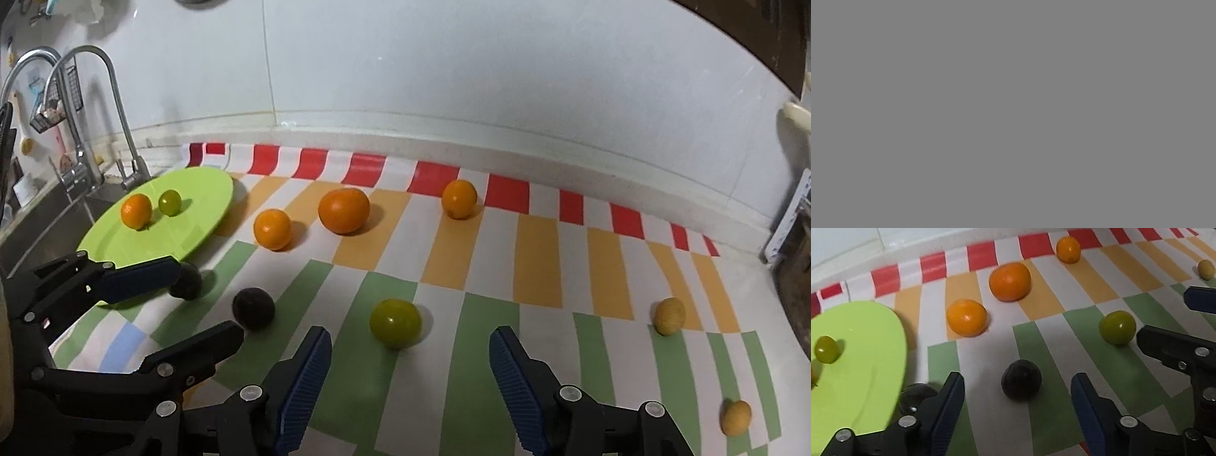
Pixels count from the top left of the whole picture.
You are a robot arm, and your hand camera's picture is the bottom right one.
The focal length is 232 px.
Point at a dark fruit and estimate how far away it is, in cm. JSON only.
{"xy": [1020, 379], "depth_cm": 14.3}
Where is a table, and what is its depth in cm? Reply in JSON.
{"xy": [1051, 424], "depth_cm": 13.8}
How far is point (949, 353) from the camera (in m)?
0.189
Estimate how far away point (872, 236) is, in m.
0.256
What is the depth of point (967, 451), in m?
0.127
